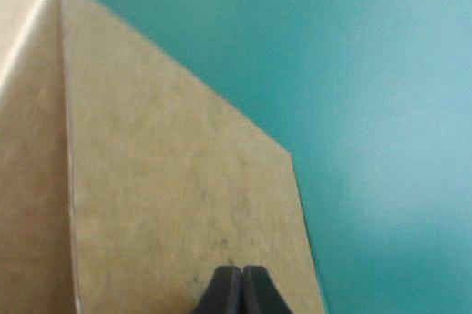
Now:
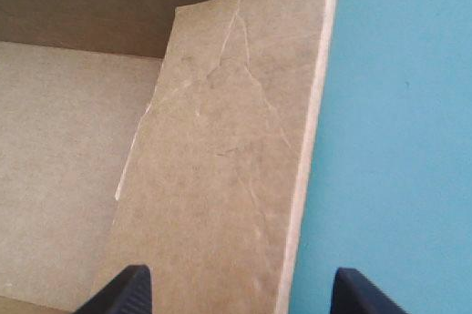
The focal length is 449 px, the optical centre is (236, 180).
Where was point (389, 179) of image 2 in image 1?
[322, 48]
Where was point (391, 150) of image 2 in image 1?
[326, 16]
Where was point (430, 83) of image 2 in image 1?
out of view
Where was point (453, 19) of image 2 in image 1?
out of view
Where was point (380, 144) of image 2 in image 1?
[315, 11]
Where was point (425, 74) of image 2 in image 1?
out of view
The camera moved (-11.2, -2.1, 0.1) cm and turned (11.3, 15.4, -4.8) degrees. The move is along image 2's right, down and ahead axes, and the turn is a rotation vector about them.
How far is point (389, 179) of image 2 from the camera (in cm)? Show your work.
Match in image 1: (322, 48)
Lens distortion: small
With the camera's turn undone = (322, 48) rotated by (-11.3, -15.4, 4.8) degrees = (206, 144)
Shift in x = 206 - 389 = -183 px
Pixels from centre = 206 - 236 = -30 px
Depth = (focal length * move right - pixels from centre * move ahead) / shift = (449 * (-11.2) - (-30) * 0.1) / (-183) = (-5028.8 - (-3)) / (-183) = -5025.8 / (-183) = 27.5 cm
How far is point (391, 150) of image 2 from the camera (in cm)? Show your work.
Match in image 1: (326, 16)
Lens distortion: small
With the camera's turn undone = (326, 16) rotated by (-11.3, -15.4, 4.8) degrees = (211, 116)
Shift in x = 211 - 391 = -180 px
Pixels from centre = 211 - 236 = -25 px
Depth = (focal length * move right - pixels from centre * move ahead) / shift = (449 * (-11.2) - (-25) * 0.1) / (-180) = (-5028.8 - (-2.5)) / (-180) = -5026.3 / (-180) = 27.9 cm
